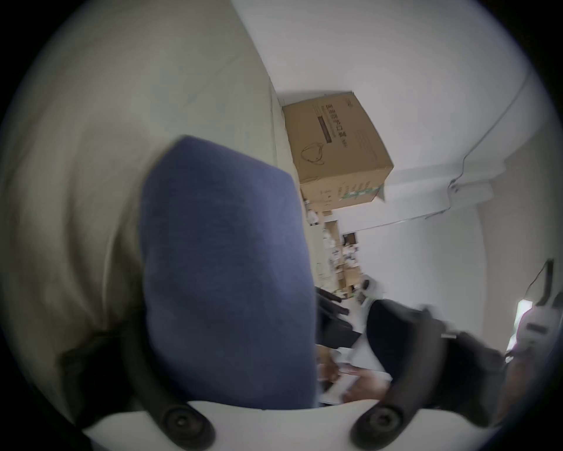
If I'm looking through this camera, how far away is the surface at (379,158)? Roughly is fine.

27 inches.

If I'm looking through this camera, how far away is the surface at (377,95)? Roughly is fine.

31 inches.

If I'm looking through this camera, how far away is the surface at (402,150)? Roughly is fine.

57 inches.

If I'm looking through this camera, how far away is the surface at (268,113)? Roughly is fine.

15 inches.

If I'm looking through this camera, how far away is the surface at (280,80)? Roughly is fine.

28 inches.

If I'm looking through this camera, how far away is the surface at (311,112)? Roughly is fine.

33 inches.

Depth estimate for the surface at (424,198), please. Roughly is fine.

106 inches.

